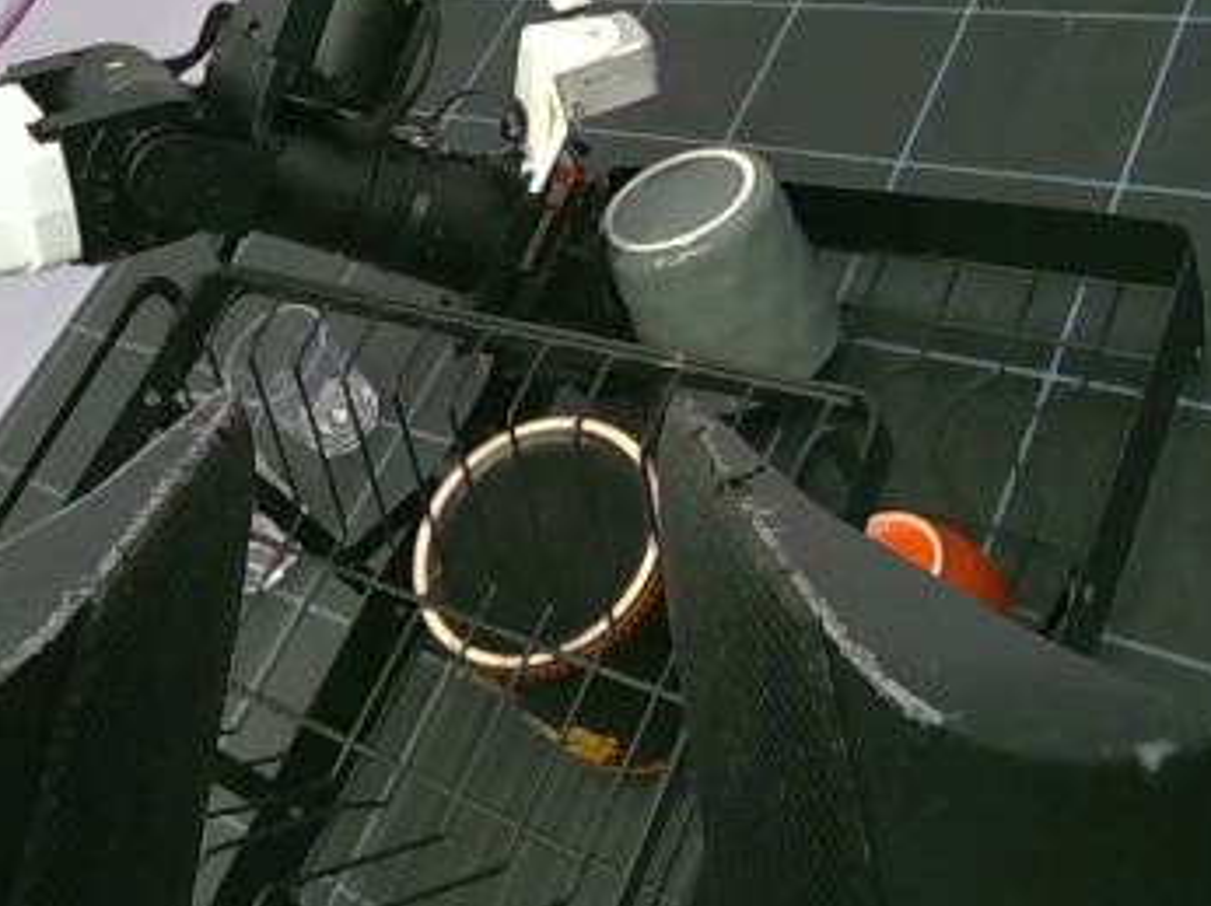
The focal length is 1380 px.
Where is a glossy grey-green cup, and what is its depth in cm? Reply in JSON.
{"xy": [719, 278], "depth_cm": 56.4}
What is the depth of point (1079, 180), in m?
0.650
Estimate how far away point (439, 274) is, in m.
0.565
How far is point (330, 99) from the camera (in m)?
0.534
